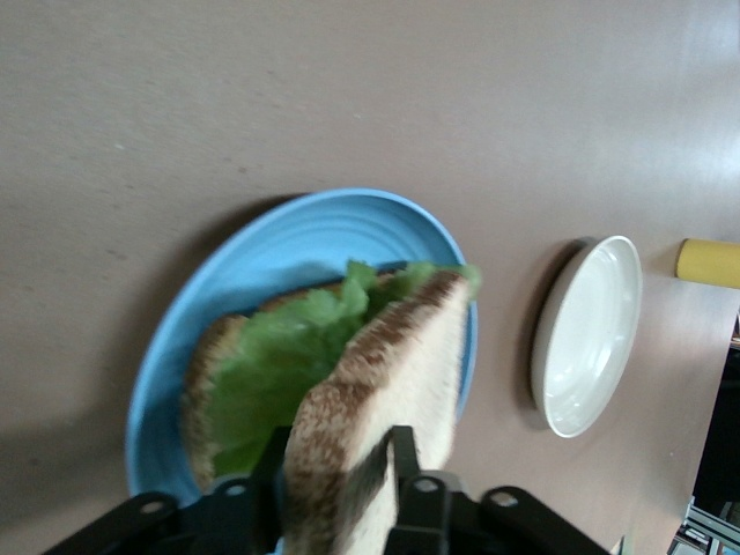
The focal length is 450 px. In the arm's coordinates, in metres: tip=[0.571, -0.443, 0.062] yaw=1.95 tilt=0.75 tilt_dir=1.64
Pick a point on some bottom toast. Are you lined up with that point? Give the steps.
Bottom toast: at (200, 377)
Going straight down, the gripper lands at: (345, 451)
Offset right in the picture ≈ -0.030 m
Offset up in the picture ≈ 0.022 m
Picture right, in the arm's axes = (cos(yaw), sin(yaw)) = (cos(1.95), sin(1.95)) = (-0.370, 0.929)
Picture up, in the arm's axes = (-sin(yaw), cos(yaw)) = (-0.929, -0.370)
Move = offset right · picture right + offset up · picture up = -0.030 · (-0.370, 0.929) + 0.022 · (-0.929, -0.370) = (-0.009, -0.036) m
New position = tip + move = (0.571, -0.443) + (-0.009, -0.036) = (0.562, -0.479) m
Length of the move = √((-0.009)² + (-0.036)²) = 0.037 m
Lined up (within 0.02 m)? 0.037 ≥ 0.02, so no
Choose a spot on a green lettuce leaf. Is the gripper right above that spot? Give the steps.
Green lettuce leaf: at (273, 377)
Going straight down, the gripper lands at: (345, 451)
Offset right in the picture ≈ -0.007 m
Offset up in the picture ≈ 0.019 m
Picture right, in the arm's axes = (cos(yaw), sin(yaw)) = (cos(1.95), sin(1.95)) = (-0.370, 0.929)
Picture up, in the arm's axes = (-sin(yaw), cos(yaw)) = (-0.929, -0.370)
Move = offset right · picture right + offset up · picture up = -0.007 · (-0.370, 0.929) + 0.019 · (-0.929, -0.370) = (-0.015, -0.014) m
New position = tip + move = (0.571, -0.443) + (-0.015, -0.014) = (0.556, -0.457) m
Length of the move = √((-0.015)² + (-0.014)²) = 0.021 m
Lined up (within 0.02 m)? 0.021 ≥ 0.02, so no
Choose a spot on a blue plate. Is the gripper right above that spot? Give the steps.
Blue plate: at (290, 243)
Going straight down, the gripper lands at: (345, 451)
Offset right in the picture ≈ 0.021 m (measured parallel to the ground, though from here the point appears left of the landing spot)
Offset up in the picture ≈ 0.066 m
Picture right, in the arm's axes = (cos(yaw), sin(yaw)) = (cos(1.95), sin(1.95)) = (-0.370, 0.929)
Picture up, in the arm's axes = (-sin(yaw), cos(yaw)) = (-0.929, -0.370)
Move = offset right · picture right + offset up · picture up = 0.021 · (-0.370, 0.929) + 0.066 · (-0.929, -0.370) = (-0.069, -0.005) m
New position = tip + move = (0.571, -0.443) + (-0.069, -0.005) = (0.502, -0.448) m
Length of the move = √((-0.069)² + (-0.005)²) = 0.069 m
Lined up (within 0.02 m)? 0.069 ≥ 0.02, so no
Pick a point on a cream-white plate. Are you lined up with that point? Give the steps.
Cream-white plate: at (590, 335)
Going straight down, the gripper lands at: (345, 451)
Offset right in the picture ≈ 0.373 m
Offset up in the picture ≈ -0.088 m (measured parallel to the ground, though from here the point appears above the landing spot)
Picture right, in the arm's axes = (cos(yaw), sin(yaw)) = (cos(1.95), sin(1.95)) = (-0.370, 0.929)
Picture up, in the arm's axes = (-sin(yaw), cos(yaw)) = (-0.929, -0.370)
Move = offset right · picture right + offset up · picture up = 0.373 · (-0.370, 0.929) + (-0.088) · (-0.929, -0.370) = (-0.056, 0.379) m
New position = tip + move = (0.571, -0.443) + (-0.056, 0.379) = (0.515, -0.064) m
Length of the move = √((-0.056)² + 0.379²) = 0.383 m
Lined up (within 0.02 m)? 0.383 ≥ 0.02, so no
